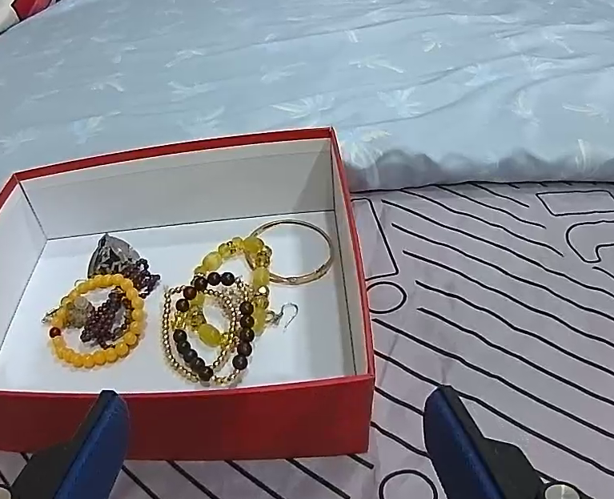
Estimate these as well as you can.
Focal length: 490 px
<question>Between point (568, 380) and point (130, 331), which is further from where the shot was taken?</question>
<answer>point (130, 331)</answer>
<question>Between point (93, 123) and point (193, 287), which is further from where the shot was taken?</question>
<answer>point (93, 123)</answer>
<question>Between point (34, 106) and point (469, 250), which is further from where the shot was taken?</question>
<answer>point (34, 106)</answer>
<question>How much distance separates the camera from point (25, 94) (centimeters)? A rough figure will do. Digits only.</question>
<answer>48</answer>
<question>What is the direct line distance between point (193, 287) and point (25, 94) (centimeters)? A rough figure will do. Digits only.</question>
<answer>37</answer>
